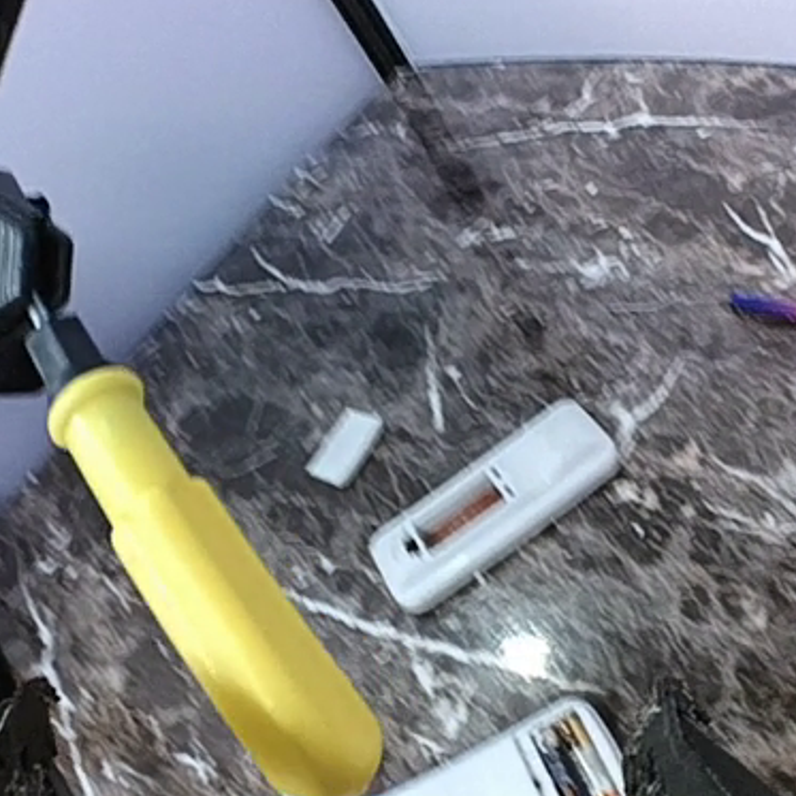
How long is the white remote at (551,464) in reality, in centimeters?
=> 13.1 centimeters
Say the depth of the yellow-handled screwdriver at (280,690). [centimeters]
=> 9.8 centimeters
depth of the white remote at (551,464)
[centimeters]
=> 34.2 centimeters
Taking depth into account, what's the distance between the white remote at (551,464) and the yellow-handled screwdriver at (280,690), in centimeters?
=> 26.9 centimeters
